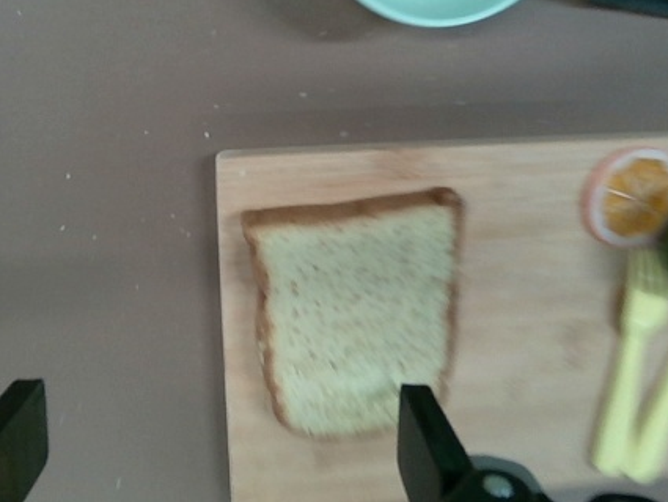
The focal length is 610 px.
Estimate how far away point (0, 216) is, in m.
0.322
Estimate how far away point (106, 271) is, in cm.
33.7
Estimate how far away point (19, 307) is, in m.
0.338
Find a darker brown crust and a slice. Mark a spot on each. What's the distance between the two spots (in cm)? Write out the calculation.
Darker brown crust: at (255, 221), depth ≈ 31.6 cm
Slice: at (356, 276), depth ≈ 32.4 cm
Offset in the image plane ≈ 6.1 cm
Depth offset = 32.4 - 31.6 = 0.8 cm
Distance = √(offset in the image plane² + depth offset²) = √(6.1² + 0.8²) = 6.2 cm
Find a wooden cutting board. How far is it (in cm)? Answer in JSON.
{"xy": [538, 284], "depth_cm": 35.3}
